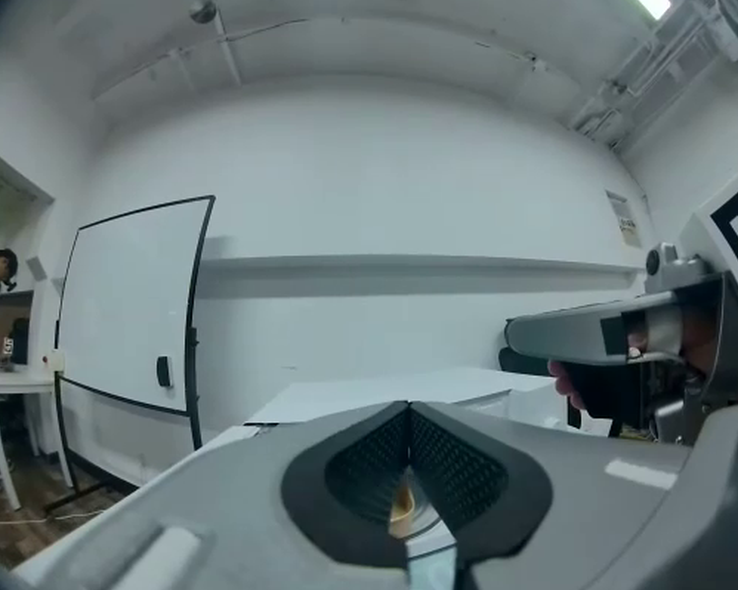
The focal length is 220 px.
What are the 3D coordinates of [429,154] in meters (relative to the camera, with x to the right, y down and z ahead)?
(0.340, -0.852, 1.176)

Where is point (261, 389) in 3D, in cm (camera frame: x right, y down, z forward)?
(-53.6, 45.5, 102.0)

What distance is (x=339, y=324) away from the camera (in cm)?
109.3

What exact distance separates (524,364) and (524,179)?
1.211 metres

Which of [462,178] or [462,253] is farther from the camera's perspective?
[462,178]

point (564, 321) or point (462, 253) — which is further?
point (462, 253)

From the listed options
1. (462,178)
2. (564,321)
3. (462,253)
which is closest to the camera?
(564,321)

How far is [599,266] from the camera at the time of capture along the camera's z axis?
1106 mm

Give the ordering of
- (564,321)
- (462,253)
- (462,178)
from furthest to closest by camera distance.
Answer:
(462,178) > (462,253) > (564,321)

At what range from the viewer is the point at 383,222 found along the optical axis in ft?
3.483

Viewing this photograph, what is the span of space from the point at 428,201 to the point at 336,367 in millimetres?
963

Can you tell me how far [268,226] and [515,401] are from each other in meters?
1.156

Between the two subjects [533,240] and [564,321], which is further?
[533,240]

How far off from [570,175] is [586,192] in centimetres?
20.6

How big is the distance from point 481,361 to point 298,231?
1141mm

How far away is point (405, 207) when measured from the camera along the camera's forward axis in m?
1.085

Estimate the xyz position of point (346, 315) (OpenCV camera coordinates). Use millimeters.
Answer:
(-110, 102, 1102)

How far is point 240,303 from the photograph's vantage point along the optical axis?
3.616ft

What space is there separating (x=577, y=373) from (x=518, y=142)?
1956mm

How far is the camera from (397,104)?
1.281 metres

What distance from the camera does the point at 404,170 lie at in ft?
3.740

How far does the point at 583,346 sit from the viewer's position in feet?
0.264

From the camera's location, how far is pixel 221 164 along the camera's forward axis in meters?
1.132
